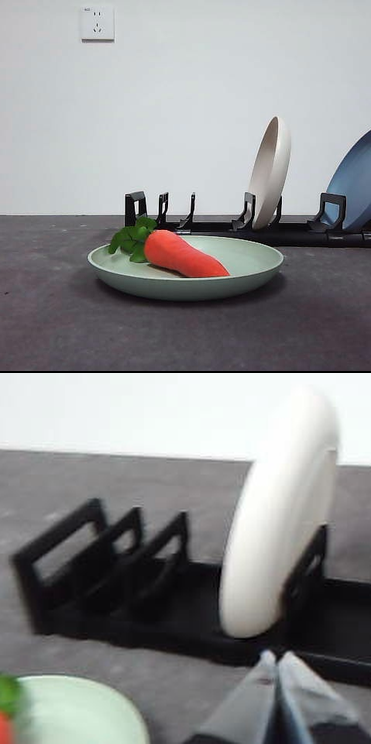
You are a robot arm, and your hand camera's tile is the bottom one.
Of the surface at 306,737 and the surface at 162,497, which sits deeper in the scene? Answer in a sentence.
It's the surface at 162,497.
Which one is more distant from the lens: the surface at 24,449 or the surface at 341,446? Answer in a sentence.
It would be the surface at 24,449.
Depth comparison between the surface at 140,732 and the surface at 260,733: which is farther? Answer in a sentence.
The surface at 140,732 is farther.
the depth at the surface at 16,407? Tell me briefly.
Estimated at 38.8 inches.
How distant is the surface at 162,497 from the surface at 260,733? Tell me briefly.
roughly 27.7 inches
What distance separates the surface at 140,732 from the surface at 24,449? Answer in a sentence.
My estimate is 27.4 inches.
